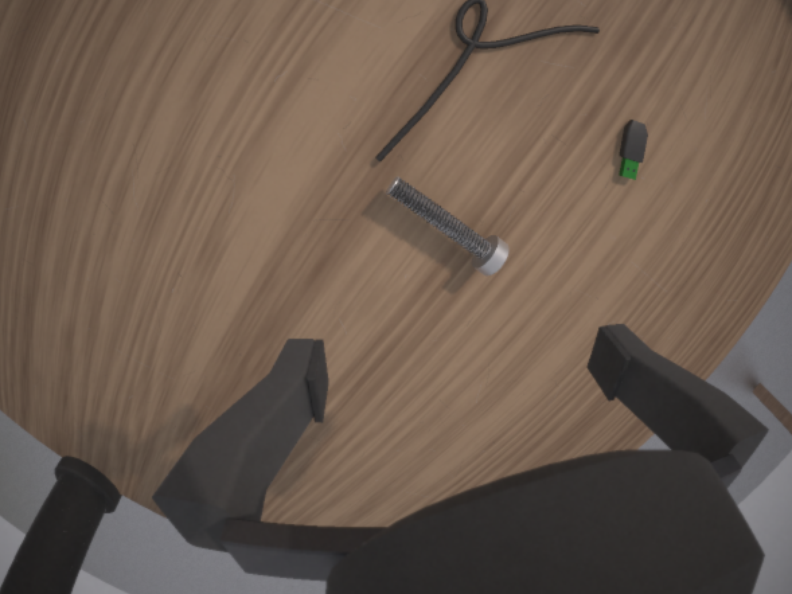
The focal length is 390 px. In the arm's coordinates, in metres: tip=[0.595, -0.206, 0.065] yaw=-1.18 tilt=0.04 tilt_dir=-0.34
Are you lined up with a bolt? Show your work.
Bolt: pixel (451, 226)
Going straight down, the gripper lands at: (420, 237)
Gap right in the picture: about 0.014 m
Gap up in the picture: about 0.010 m
Picture right, in the arm's axes = (cos(yaw), sin(yaw)) = (cos(-1.18), sin(-1.18)) = (0.381, -0.925)
Picture up, in the arm's axes = (-sin(yaw), cos(yaw)) = (0.925, 0.381)
Move = gap right * picture right + gap up * picture up = 0.014 * (0.381, -0.925) + 0.010 * (0.925, 0.381) = (0.015, -0.009) m
Goal = tip + move = (0.595, -0.206) + (0.015, -0.009) = (0.610, -0.215) m
Length of the move = sqrt(0.015^2 + (-0.009)^2) = 0.017 m
Lined up (within 0.02 m)? 0.017 < 0.02, so yes
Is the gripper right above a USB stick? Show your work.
USB stick: pixel (632, 148)
Going straight down, the gripper lands at: (420, 237)
Gap right in the picture: about 0.135 m
Gap up in the picture: about 0.060 m
Picture right, in the arm's axes = (cos(yaw), sin(yaw)) = (cos(-1.18), sin(-1.18)) = (0.381, -0.925)
Picture up, in the arm's axes = (-sin(yaw), cos(yaw)) = (0.925, 0.381)
Move = gap right * picture right + gap up * picture up = 0.135 * (0.381, -0.925) + 0.060 * (0.925, 0.381) = (0.107, -0.102) m
Goal = tip + move = (0.595, -0.206) + (0.107, -0.102) = (0.702, -0.308) m
Length of the move = sqrt(0.107^2 + (-0.102)^2) = 0.148 m
Lined up (within 0.02 m)? 0.148 >= 0.02, so no
